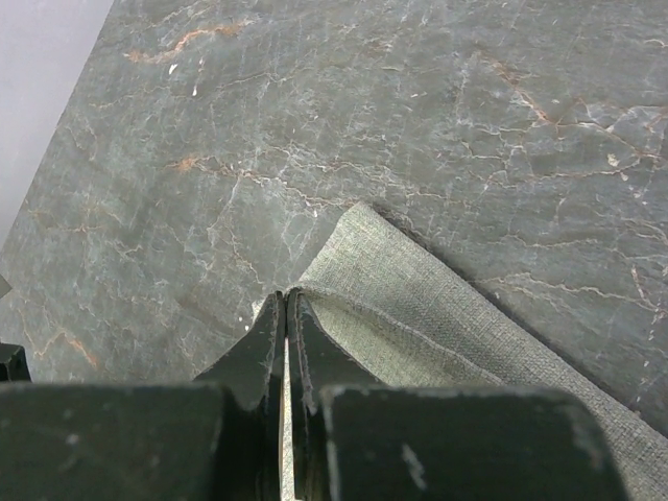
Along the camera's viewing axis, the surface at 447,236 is 0.19 metres out.
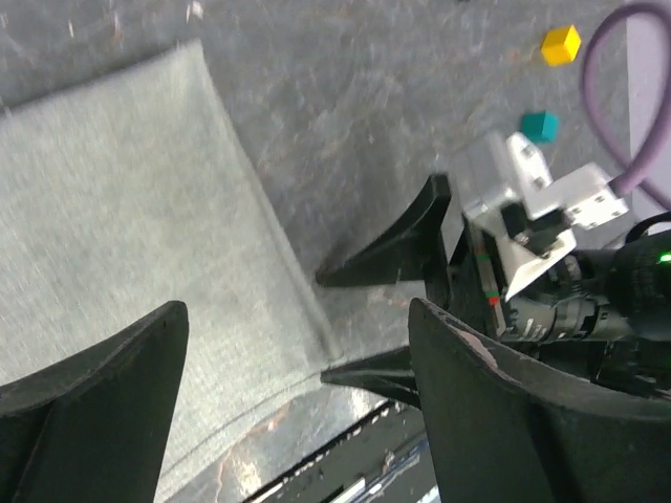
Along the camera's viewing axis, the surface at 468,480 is 0.10 metres out.
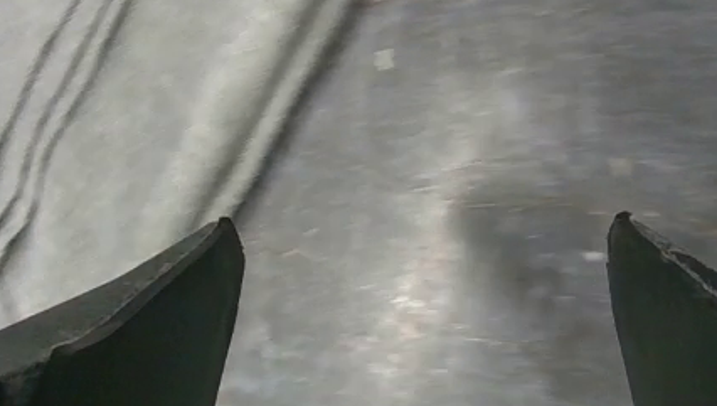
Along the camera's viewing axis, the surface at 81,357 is 0.09 metres out.
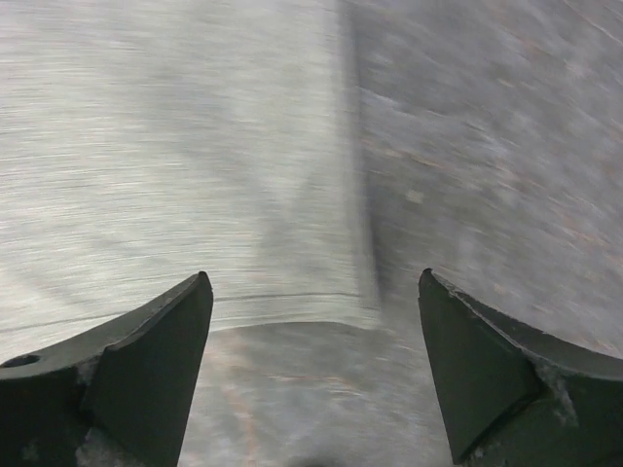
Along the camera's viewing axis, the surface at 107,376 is 0.08 metres out.
